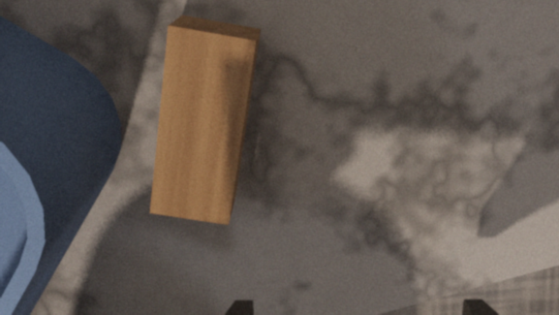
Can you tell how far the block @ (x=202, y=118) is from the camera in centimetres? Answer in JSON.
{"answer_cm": 13.9}
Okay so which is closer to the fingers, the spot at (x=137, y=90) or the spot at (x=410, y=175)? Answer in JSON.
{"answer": "spot at (x=410, y=175)"}
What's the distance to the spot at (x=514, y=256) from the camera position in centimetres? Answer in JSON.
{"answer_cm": 17.0}
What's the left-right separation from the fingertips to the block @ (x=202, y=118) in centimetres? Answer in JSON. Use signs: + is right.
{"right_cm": -3.7}
